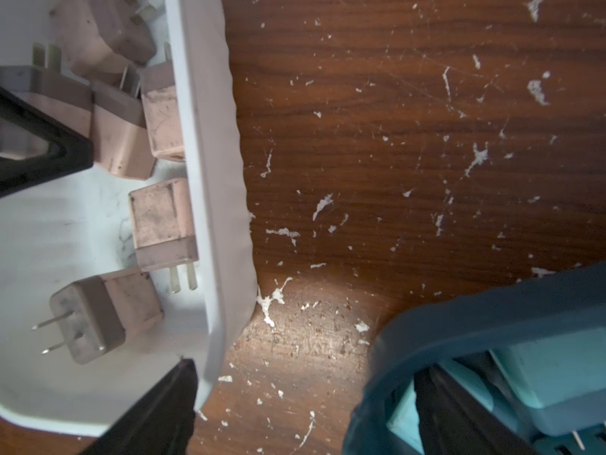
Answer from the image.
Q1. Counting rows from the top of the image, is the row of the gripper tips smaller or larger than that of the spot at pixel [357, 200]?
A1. larger

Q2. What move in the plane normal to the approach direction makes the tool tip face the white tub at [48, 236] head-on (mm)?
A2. left: 168; up: 8

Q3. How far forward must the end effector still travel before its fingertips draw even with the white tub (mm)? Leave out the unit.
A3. 87

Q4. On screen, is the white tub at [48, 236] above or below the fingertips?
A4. above

